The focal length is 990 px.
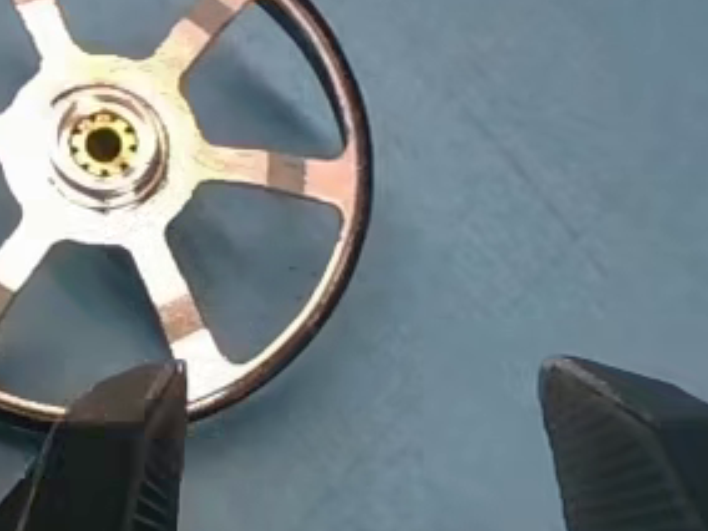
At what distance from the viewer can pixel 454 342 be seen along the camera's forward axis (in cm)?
18.0

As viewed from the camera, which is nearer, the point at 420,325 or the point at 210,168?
the point at 210,168

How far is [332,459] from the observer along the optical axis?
0.16 meters

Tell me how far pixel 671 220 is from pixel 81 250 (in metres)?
0.12

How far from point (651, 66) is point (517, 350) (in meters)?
0.09

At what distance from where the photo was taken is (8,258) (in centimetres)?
13.7

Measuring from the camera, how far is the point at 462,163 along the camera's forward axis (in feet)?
0.66

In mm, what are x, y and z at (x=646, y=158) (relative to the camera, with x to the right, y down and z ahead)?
(62, -23, 218)

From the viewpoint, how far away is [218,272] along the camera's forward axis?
0.561 ft

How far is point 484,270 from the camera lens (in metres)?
0.19

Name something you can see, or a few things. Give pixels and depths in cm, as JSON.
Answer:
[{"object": "silver spoked wheel", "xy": [90, 158], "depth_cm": 14.2}]

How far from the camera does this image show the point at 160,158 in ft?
0.48

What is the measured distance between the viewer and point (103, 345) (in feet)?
0.52

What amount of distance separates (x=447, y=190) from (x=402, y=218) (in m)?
0.01

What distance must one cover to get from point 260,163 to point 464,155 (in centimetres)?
6.2

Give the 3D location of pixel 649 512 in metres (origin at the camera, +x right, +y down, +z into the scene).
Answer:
(0.024, 0.020, 0.081)

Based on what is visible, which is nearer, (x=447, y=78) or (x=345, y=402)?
(x=345, y=402)

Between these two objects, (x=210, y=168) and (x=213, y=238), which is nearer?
(x=210, y=168)
